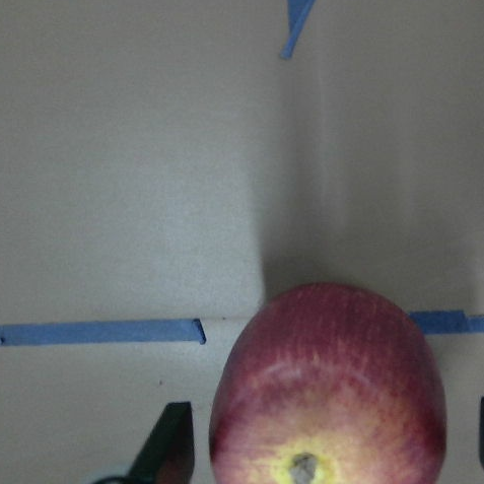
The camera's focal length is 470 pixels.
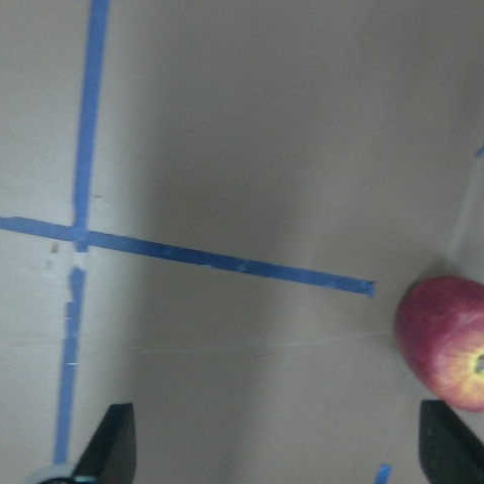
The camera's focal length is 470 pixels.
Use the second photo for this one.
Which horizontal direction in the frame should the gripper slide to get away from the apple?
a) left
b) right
a) left
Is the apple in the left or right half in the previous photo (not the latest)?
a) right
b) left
a) right
